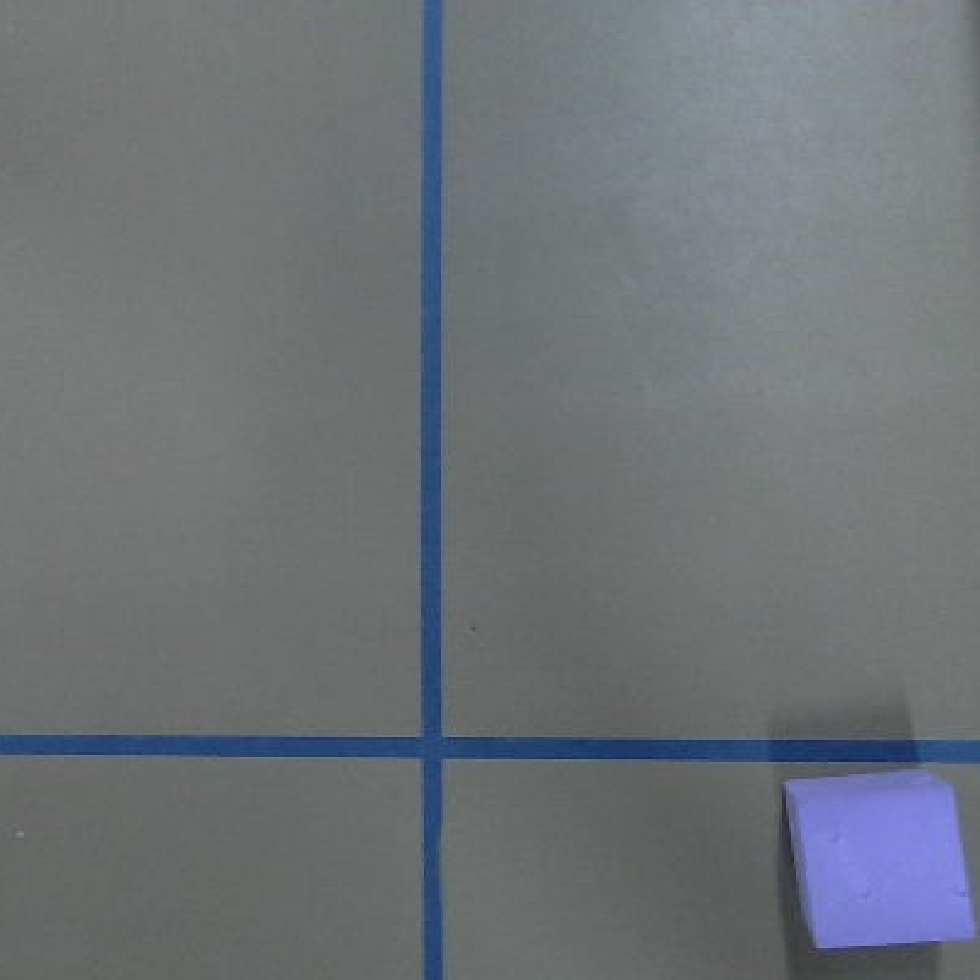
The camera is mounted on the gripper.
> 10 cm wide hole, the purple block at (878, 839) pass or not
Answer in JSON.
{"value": true}
